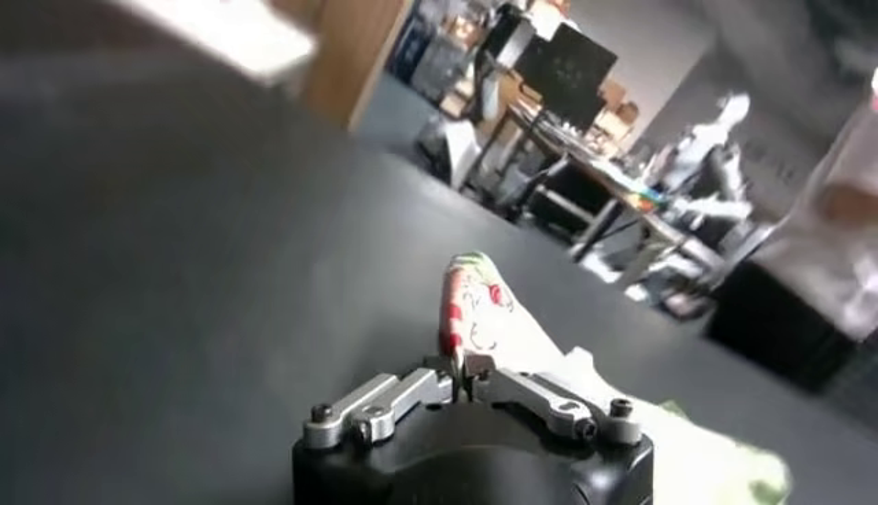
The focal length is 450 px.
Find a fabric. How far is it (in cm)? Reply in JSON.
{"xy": [766, 325], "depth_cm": 101.0}
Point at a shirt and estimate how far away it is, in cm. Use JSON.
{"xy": [818, 254], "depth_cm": 97.3}
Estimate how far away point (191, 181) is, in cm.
29.8
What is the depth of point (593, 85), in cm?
206.3
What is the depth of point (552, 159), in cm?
222.3
